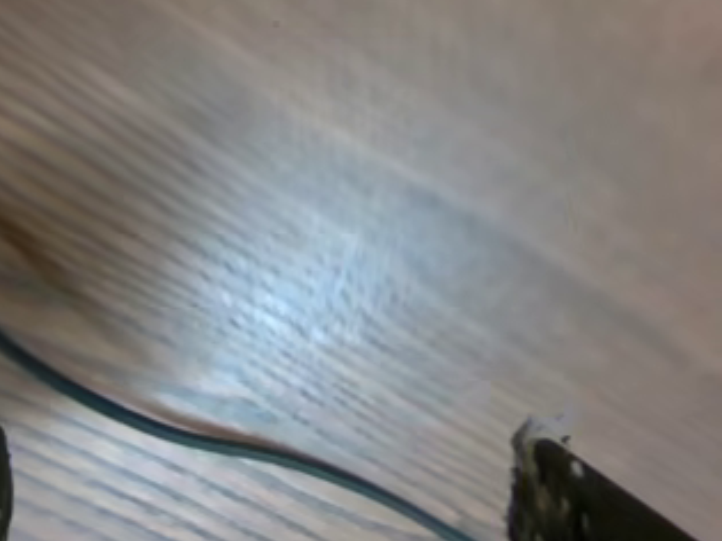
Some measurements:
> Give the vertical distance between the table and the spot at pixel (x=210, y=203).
0 mm
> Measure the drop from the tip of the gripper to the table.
125 mm
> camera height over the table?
216 mm
